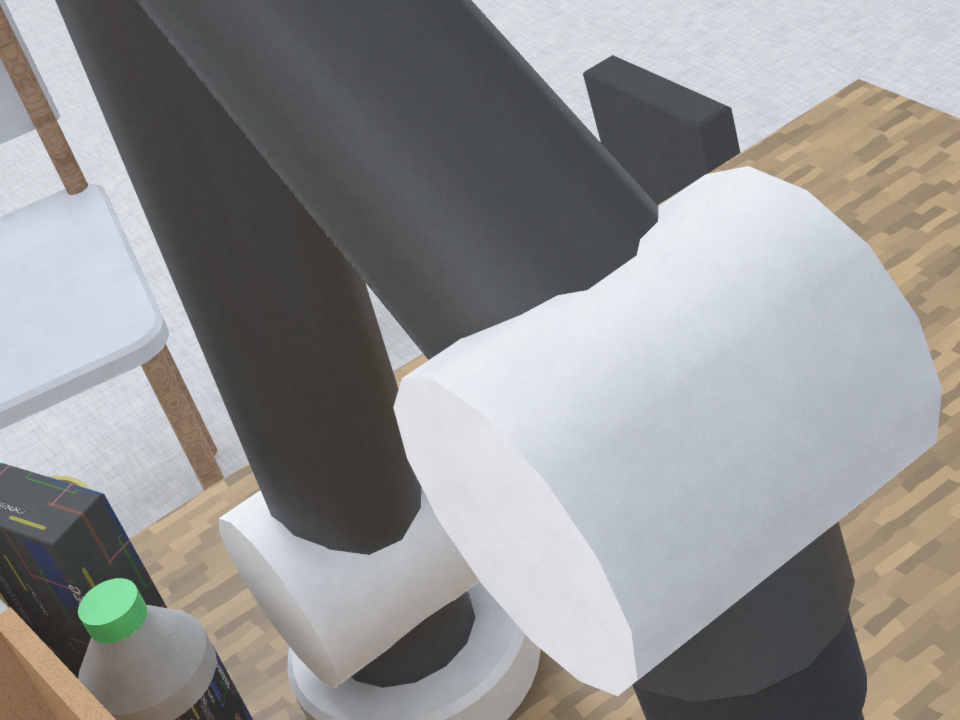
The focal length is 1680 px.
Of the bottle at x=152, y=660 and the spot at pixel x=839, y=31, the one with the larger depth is the spot at pixel x=839, y=31.
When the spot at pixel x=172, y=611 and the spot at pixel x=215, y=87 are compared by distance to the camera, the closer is the spot at pixel x=215, y=87.
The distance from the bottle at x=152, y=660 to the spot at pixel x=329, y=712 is ten centimetres.
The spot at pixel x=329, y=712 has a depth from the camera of eighty-six centimetres.
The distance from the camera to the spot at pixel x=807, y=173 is one hundred eighteen centimetres.
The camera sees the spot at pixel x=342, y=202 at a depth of forty-seven centimetres.
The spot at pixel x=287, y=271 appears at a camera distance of sixty-eight centimetres.
